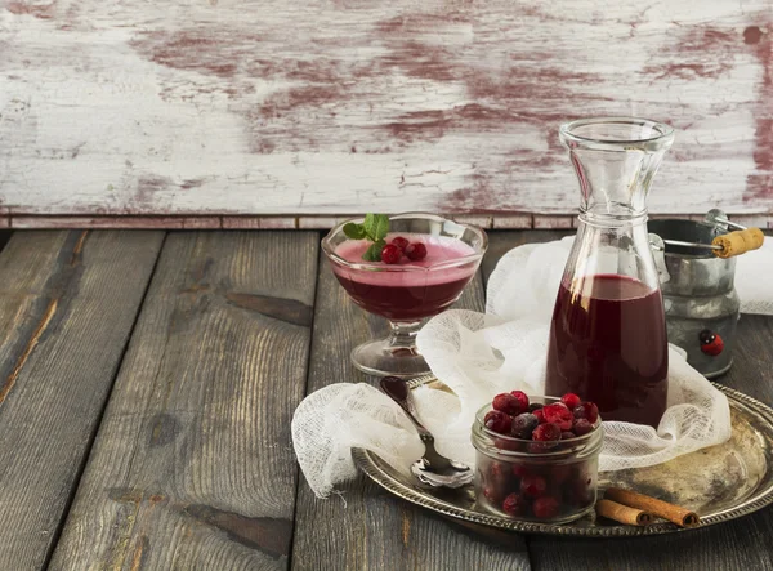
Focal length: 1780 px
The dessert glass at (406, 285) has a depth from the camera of 48.6 inches.
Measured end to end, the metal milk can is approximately 4.3 inches.
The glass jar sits 39.0 inches from the camera.
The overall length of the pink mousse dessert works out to 3.8 inches.
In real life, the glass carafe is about 7.2 inches long.
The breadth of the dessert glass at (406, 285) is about 3.9 inches.
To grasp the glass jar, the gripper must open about 2.7 inches.
